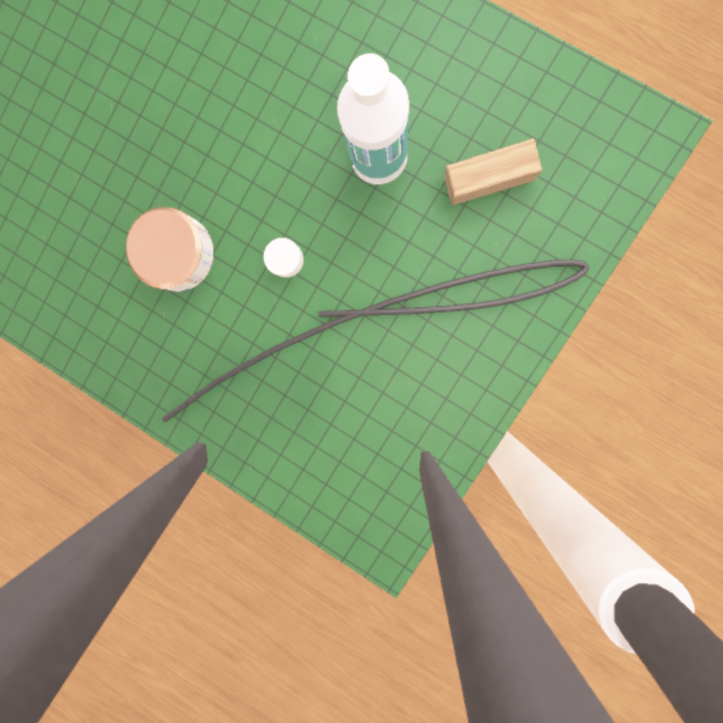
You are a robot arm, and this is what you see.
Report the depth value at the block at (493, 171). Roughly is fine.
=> About 39cm.
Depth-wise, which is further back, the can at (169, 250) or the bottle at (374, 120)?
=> The can lies farther out.
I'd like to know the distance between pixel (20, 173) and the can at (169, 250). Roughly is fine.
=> About 23cm apart.
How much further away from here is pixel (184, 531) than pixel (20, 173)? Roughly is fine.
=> It's 72cm farther away.
